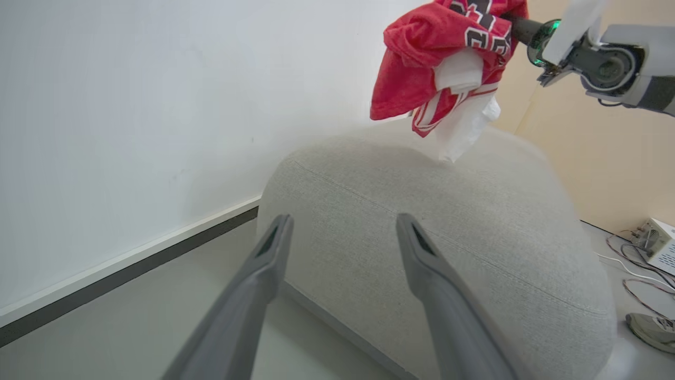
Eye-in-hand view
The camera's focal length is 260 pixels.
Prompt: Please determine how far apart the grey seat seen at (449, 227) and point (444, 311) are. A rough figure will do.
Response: about 31 cm

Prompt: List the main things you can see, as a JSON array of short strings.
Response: ["red and white clothing", "grey cushioned seat", "robot arm", "gripper fingers", "white wall", "grey floor", "cables", "white box"]

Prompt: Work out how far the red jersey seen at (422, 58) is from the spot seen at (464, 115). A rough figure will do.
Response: about 12 cm

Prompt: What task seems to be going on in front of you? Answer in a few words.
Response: Picking up or moving clothes

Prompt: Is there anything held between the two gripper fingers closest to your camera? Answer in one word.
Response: No

